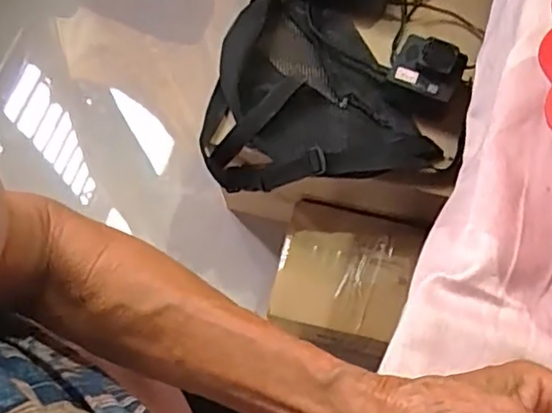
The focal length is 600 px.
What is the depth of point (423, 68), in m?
0.697
